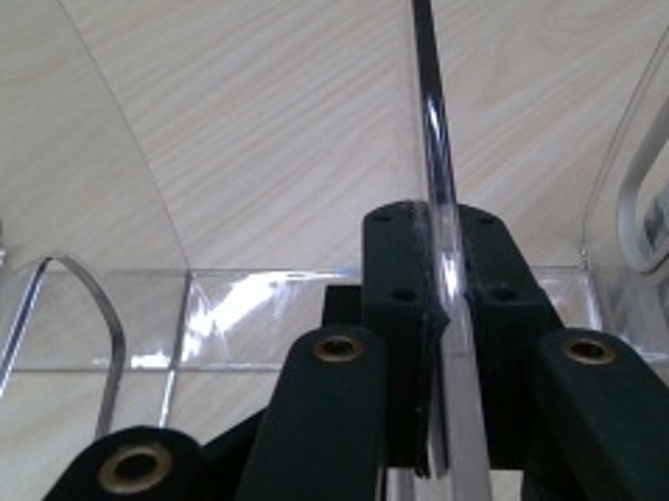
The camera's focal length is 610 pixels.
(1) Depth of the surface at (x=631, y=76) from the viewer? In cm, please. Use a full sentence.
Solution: The estimated depth of the surface at (x=631, y=76) from the camera is 29.7 centimeters.
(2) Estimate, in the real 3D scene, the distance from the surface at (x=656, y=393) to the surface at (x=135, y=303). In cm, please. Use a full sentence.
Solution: The actual distance between the surface at (x=656, y=393) and the surface at (x=135, y=303) is close to 19.2 centimeters.
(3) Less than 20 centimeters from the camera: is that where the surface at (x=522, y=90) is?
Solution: No
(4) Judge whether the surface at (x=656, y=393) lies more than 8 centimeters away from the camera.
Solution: No
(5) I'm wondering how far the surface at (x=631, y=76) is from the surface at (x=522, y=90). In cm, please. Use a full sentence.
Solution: Going straight from the surface at (x=522, y=90) to the surface at (x=631, y=76) covers 5.9 centimeters.
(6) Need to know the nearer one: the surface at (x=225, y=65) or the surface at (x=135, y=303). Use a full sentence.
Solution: Measured from the camera, the closer of the surface at (x=225, y=65) and the surface at (x=135, y=303) is the surface at (x=135, y=303).
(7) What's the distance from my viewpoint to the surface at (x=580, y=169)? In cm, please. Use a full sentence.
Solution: Along the camera's viewing axis, the surface at (x=580, y=169) is 26.5 centimeters out.
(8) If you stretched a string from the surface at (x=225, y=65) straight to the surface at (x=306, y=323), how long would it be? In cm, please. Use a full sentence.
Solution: Going straight from the surface at (x=225, y=65) to the surface at (x=306, y=323) covers 15.5 centimeters.
